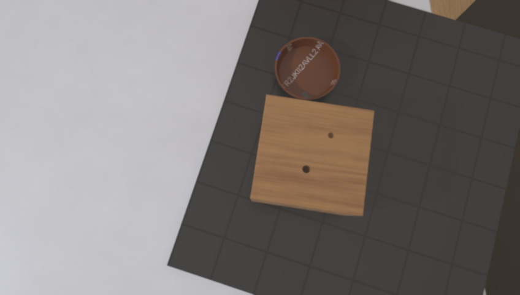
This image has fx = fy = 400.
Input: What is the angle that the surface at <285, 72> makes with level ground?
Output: 0 degrees
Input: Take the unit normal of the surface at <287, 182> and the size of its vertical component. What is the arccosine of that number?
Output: 0 degrees
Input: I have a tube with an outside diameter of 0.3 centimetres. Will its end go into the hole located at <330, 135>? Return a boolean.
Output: true
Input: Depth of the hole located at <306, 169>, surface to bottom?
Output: 1.1 centimetres
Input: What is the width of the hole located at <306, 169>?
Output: 0.6 centimetres
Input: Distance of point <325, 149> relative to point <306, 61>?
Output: 11.7 centimetres
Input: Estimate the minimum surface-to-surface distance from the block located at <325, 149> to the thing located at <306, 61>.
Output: 1.6 centimetres
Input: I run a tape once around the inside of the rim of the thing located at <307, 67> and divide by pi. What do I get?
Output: 6.0 centimetres
